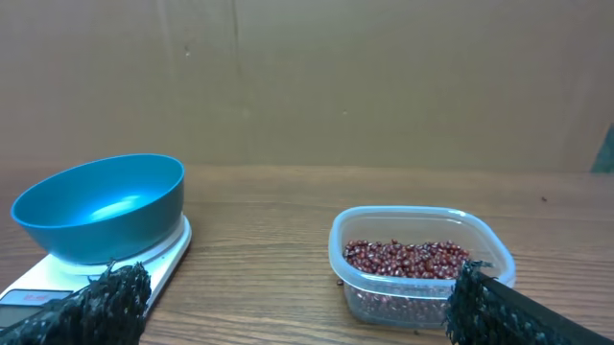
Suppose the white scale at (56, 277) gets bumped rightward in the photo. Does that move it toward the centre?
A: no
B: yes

B

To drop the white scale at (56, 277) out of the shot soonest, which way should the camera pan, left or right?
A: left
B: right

B

